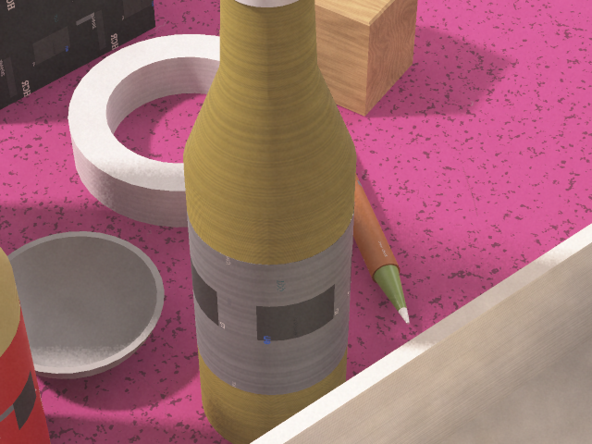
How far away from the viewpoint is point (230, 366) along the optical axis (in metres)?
0.526

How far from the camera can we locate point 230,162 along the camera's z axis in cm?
45.5

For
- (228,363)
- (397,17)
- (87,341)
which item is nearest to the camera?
(228,363)

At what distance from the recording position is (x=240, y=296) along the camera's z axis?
0.492m

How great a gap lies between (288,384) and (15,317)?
110 millimetres

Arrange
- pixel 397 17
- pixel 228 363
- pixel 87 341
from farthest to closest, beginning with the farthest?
pixel 397 17 > pixel 87 341 > pixel 228 363

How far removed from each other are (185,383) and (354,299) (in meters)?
0.086

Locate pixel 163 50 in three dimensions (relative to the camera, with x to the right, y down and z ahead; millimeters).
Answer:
(-66, -86, 697)

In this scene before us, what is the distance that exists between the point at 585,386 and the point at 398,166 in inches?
5.95

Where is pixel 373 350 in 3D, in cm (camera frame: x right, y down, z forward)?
(3.3, 5.5, 59.7)

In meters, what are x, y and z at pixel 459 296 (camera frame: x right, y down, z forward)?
(0.073, 0.033, 0.618)

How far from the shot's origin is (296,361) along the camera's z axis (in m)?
0.519

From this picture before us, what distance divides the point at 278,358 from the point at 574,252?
0.122 metres

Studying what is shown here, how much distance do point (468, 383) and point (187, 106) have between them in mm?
235

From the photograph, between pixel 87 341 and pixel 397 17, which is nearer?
pixel 87 341

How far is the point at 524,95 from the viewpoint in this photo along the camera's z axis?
71.0 cm

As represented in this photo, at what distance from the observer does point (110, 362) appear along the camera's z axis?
56.2 centimetres

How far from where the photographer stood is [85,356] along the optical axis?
0.590m

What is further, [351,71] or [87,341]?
[351,71]

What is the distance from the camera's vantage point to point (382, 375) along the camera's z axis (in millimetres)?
495

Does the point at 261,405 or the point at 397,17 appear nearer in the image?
the point at 261,405

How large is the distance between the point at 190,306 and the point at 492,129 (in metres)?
0.185

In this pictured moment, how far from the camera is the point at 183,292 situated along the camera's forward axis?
619 millimetres
